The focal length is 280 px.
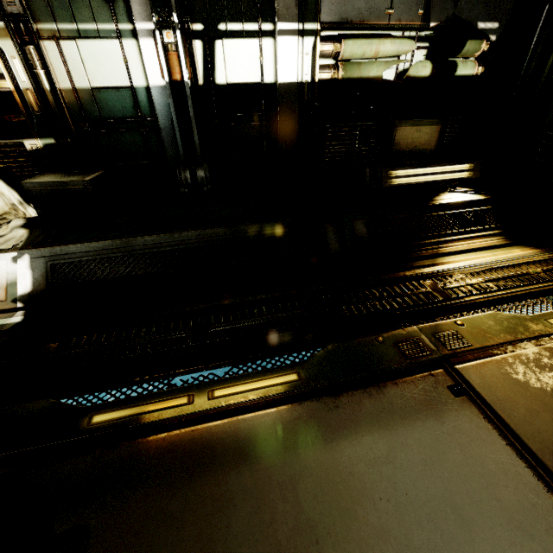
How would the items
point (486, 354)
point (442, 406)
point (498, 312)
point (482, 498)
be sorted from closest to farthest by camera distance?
point (482, 498), point (442, 406), point (486, 354), point (498, 312)

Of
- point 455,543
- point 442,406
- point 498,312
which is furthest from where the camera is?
point 498,312

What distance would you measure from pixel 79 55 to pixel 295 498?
5.15 meters

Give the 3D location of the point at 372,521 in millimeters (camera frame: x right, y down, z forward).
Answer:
(470, 1195, 1349)

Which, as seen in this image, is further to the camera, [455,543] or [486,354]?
[486,354]

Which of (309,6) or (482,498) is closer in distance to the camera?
(482,498)

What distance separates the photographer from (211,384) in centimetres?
195

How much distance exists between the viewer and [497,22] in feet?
13.9

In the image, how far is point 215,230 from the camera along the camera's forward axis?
126 inches

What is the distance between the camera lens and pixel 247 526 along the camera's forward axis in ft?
4.42

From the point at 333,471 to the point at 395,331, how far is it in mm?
1218

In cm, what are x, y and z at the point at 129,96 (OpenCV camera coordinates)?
(-204, -249, 382)

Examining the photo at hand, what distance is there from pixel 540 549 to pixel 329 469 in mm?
958

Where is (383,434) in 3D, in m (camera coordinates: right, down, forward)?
(0.65, 0.96, 1.69)

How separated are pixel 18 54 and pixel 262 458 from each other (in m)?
5.14

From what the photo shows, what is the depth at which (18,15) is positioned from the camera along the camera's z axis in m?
3.20

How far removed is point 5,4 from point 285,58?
3.31 metres

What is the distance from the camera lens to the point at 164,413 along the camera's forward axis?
70.4 inches

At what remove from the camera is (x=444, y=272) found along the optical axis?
10.0 ft

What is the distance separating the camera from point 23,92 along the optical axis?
11.6ft

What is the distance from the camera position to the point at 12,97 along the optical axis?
3.71m

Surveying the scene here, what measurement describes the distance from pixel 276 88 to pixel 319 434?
14.8ft

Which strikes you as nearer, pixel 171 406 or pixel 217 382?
pixel 171 406
